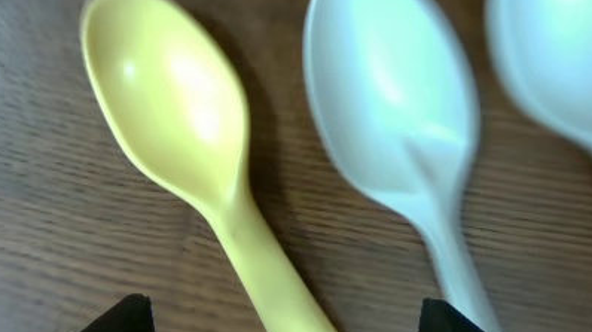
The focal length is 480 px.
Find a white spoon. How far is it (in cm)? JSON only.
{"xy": [390, 90], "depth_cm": 11.5}
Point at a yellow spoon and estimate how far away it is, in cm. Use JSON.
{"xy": [168, 93], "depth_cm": 11.7}
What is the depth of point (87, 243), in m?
0.130
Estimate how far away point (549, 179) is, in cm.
12.8
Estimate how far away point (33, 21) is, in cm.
12.4
